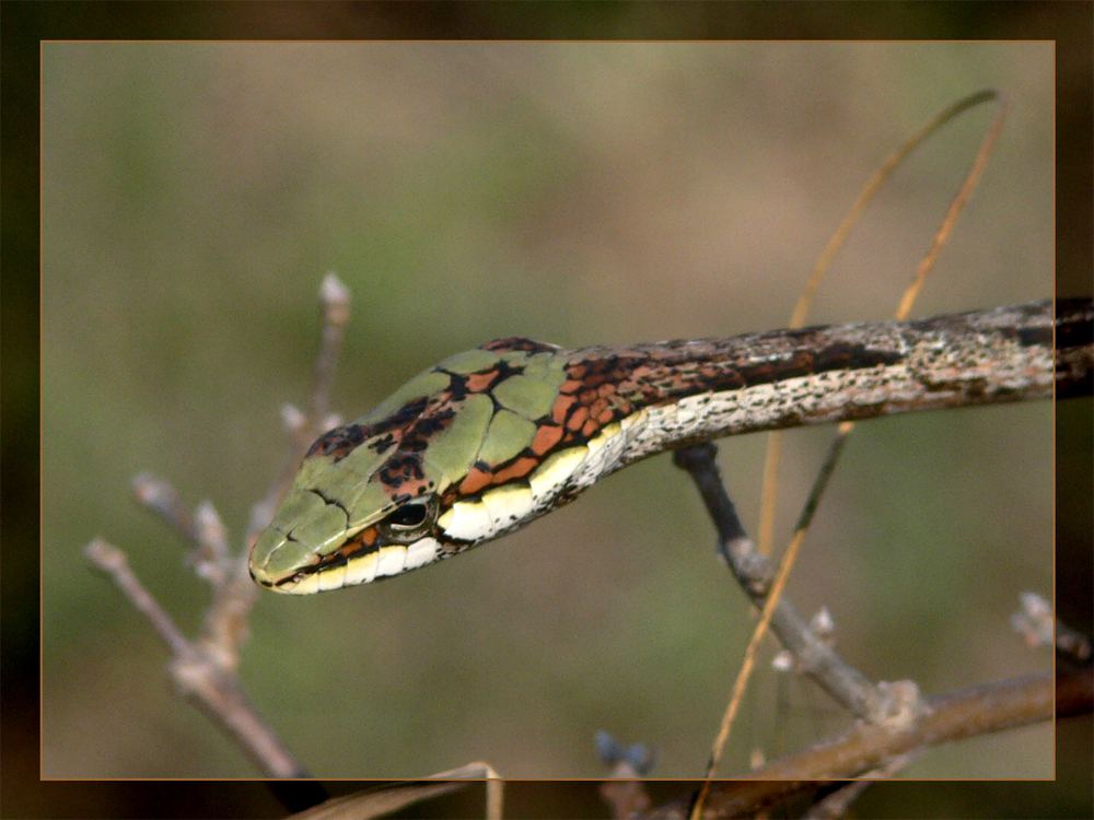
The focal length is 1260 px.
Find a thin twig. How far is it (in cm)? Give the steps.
Location: (230, 572)
Edge pixels: (199, 707), (330, 274)
Apparent span = √((330 − 199)² + (707 − 274)²) = 452 px
Actual span ≈ 4.5 cm
Depth = focal length × actual span / apparent span = 1260 × 4.5 / 452 = 12.5 cm
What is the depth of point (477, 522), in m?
0.112
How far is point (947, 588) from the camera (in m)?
0.143
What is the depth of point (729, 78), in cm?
14.0
